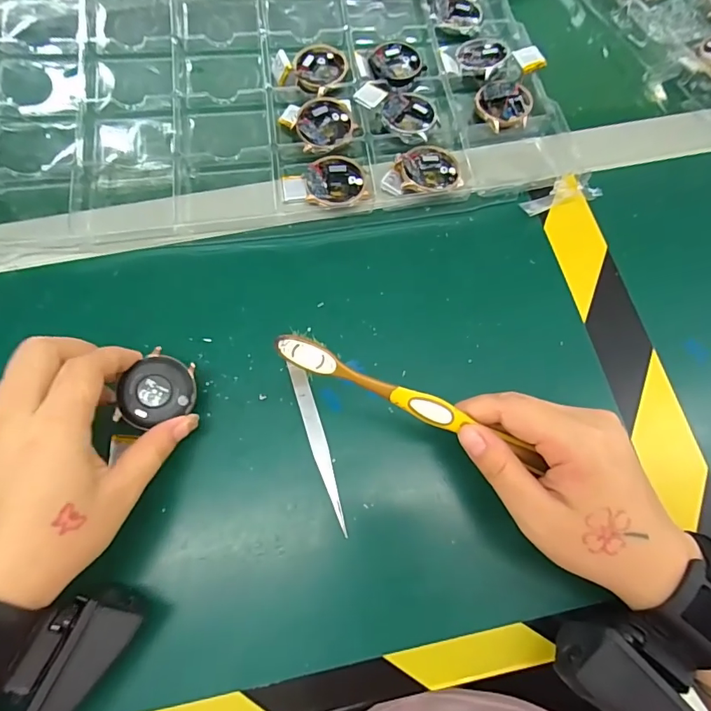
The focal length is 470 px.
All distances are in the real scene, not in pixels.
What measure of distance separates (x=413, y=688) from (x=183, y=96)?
0.44 m

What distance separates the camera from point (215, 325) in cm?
31.4

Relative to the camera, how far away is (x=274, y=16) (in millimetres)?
418

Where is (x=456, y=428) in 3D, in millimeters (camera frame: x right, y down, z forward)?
(54, 39, 248)

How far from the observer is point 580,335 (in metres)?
0.31

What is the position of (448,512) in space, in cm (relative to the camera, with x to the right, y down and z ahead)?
(5.5, 9.3, 27.7)

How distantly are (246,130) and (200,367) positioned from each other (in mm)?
200

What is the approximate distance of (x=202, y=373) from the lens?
30.4 cm

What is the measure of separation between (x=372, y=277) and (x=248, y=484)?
16.0 centimetres

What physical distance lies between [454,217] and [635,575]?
0.25m

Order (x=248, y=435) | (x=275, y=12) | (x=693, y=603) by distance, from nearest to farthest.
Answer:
(x=693, y=603) → (x=248, y=435) → (x=275, y=12)

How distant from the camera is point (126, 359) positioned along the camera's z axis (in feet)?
0.88

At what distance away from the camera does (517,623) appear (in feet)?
0.84

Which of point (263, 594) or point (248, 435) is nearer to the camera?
point (263, 594)

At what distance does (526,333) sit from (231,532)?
0.23 meters

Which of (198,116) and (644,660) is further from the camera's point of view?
(198,116)

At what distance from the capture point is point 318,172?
34.4 centimetres

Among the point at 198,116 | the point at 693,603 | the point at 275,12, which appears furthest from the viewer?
the point at 275,12

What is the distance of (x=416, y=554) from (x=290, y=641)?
0.08 m

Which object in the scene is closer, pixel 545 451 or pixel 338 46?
pixel 545 451

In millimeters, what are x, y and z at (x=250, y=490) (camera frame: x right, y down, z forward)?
(-62, 81, 278)

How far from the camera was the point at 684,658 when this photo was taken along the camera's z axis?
0.22 metres

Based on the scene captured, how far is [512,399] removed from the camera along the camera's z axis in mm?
240
